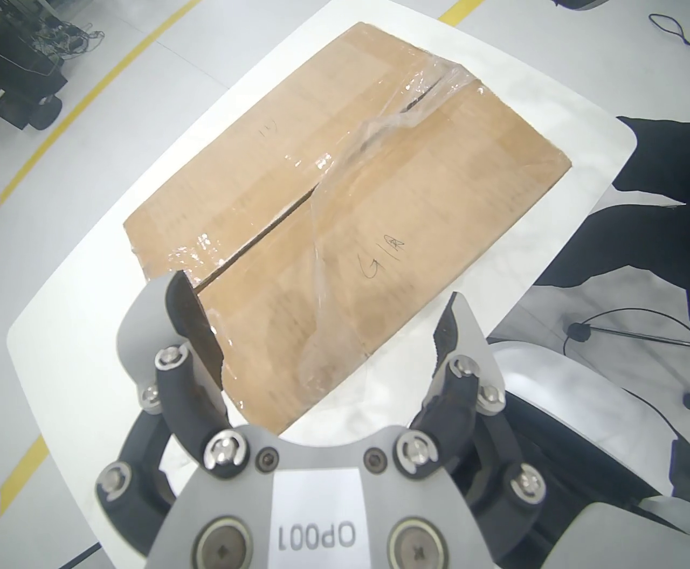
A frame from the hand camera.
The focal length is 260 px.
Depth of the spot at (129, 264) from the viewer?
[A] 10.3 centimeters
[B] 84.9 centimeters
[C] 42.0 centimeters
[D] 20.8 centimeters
C
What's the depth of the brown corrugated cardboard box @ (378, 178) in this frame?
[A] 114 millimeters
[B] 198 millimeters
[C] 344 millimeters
B
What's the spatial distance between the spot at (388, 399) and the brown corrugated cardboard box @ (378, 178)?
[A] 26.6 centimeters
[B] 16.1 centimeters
A
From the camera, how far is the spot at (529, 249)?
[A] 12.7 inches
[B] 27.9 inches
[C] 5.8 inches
A
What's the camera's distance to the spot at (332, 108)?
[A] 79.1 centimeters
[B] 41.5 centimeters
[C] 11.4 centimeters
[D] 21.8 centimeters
D
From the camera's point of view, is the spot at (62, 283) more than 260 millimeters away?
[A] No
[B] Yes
B
